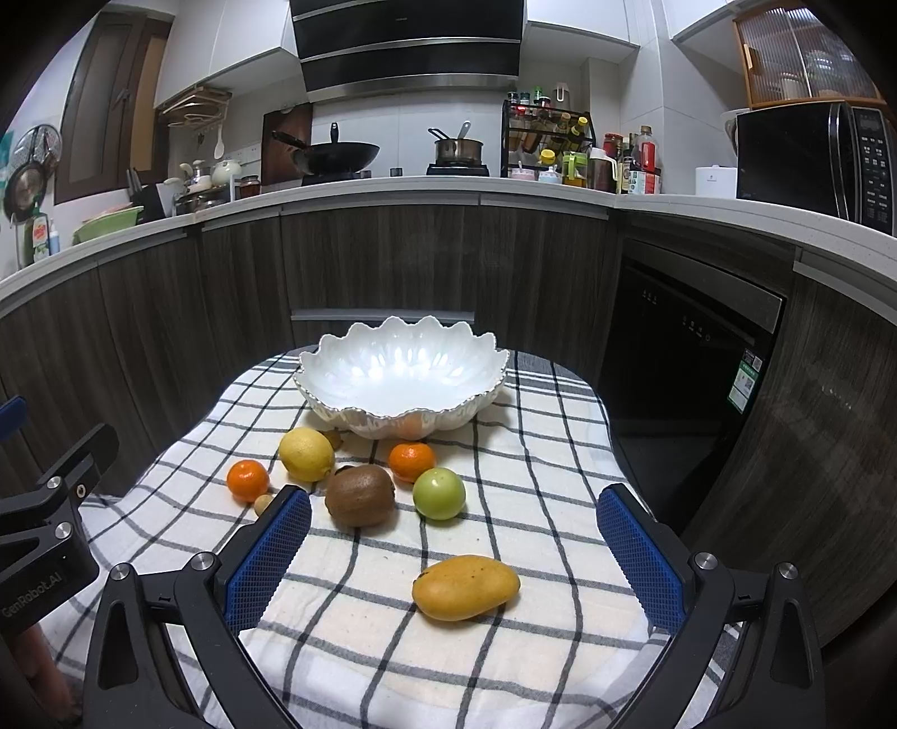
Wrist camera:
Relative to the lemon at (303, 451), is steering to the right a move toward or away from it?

away from

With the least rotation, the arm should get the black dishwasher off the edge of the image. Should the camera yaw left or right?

left

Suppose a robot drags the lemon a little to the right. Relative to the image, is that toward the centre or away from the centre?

toward the centre

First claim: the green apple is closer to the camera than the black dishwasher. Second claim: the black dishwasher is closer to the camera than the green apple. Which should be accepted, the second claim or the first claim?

the first claim

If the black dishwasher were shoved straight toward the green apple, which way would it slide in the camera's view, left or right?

left

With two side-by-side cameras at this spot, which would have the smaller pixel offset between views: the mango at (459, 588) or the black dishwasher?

the black dishwasher

